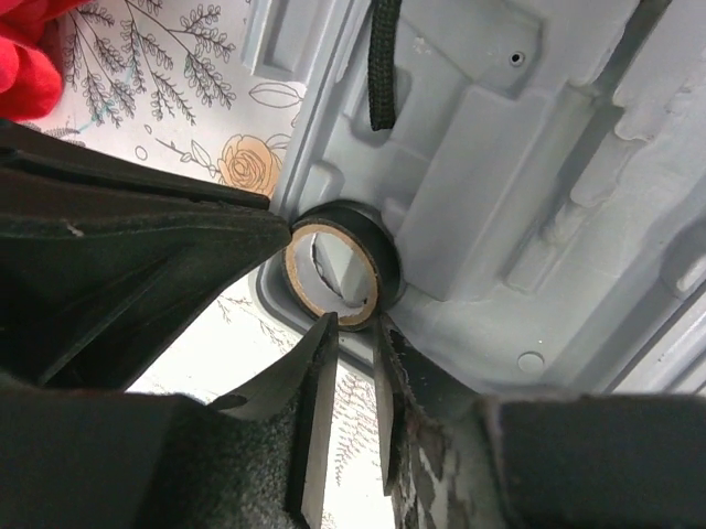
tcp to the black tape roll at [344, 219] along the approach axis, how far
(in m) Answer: 0.019 meters
